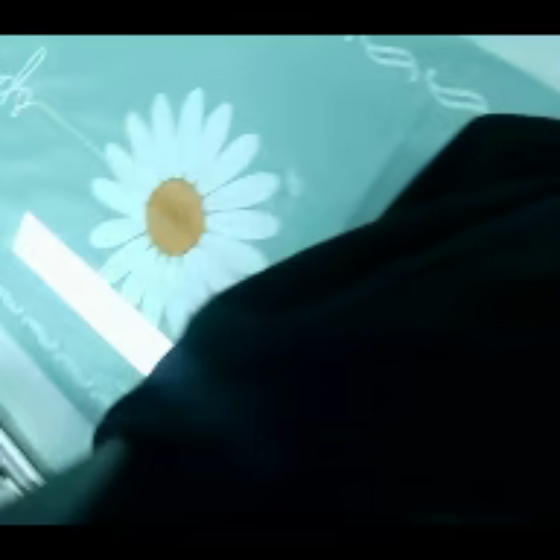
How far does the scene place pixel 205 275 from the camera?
34.2 centimetres

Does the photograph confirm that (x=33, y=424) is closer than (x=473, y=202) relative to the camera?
No

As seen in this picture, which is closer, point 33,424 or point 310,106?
point 310,106

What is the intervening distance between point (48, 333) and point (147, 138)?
144mm

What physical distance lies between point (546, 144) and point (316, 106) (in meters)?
0.097

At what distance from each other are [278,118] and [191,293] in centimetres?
10.0

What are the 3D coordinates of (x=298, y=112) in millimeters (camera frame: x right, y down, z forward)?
(8, -75, 307)

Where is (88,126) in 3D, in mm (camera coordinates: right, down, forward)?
(-108, -86, 375)

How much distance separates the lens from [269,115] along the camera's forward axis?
315mm

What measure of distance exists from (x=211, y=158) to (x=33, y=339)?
0.180 meters

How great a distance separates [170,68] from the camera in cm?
34.1

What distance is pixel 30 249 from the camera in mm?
411

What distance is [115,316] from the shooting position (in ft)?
1.242

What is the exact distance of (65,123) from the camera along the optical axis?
384 millimetres

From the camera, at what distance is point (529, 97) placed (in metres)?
0.259

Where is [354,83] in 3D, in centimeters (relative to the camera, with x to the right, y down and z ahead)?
(3.1, -8.3, 29.2)

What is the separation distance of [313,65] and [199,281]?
118 millimetres

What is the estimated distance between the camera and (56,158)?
390 mm

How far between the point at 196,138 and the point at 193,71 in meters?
0.032

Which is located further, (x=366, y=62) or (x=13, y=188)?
(x=13, y=188)

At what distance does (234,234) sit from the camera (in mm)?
331
